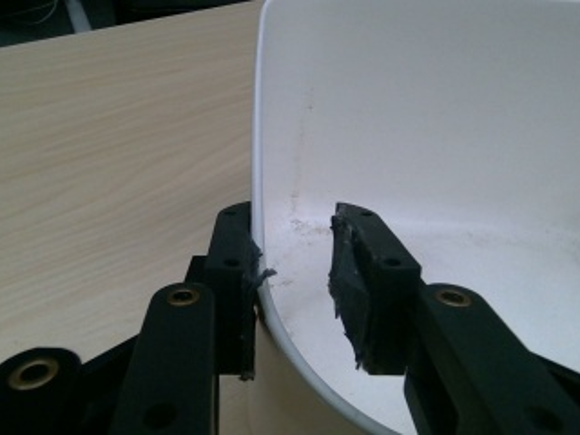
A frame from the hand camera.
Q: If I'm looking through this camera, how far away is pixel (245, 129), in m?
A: Roughly 0.345 m.
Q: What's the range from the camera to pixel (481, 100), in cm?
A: Its depth is about 24.4 cm.
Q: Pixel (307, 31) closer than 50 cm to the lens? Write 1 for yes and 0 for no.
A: 1
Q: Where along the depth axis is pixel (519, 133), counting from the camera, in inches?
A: The camera is 10.2 in from pixel (519, 133).
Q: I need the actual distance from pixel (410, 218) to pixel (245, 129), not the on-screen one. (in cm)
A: Straight line: 15.9 cm.
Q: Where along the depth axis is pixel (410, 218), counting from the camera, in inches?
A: 11.2 in or so.
